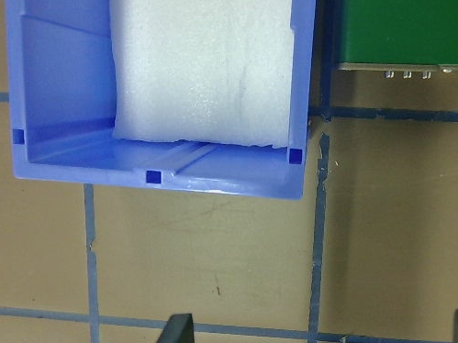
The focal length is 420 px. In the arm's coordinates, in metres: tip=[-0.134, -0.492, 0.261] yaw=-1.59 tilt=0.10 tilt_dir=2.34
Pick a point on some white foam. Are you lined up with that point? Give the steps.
White foam: pixel (202, 34)
Going straight down, the gripper lands at: (319, 181)
Offset right in the picture ≈ -0.105 m
Offset up in the picture ≈ 0.137 m
Picture right, in the arm's axes = (cos(yaw), sin(yaw)) = (cos(-1.59), sin(-1.59)) = (-0.019, -1.000)
Picture up, in the arm's axes = (-sin(yaw), cos(yaw)) = (1.000, -0.019)
Move = offset right * picture right + offset up * picture up = -0.105 * (-0.019, -1.000) + 0.137 * (1.000, -0.019) = (0.139, 0.102) m
New position = tip + move = (-0.134, -0.492) + (0.139, 0.102) = (0.005, -0.390) m
Distance to move = sqrt(0.139^2 + 0.102^2) = 0.172 m
Lined up (within 0.02 m)? 0.172 >= 0.02, so no
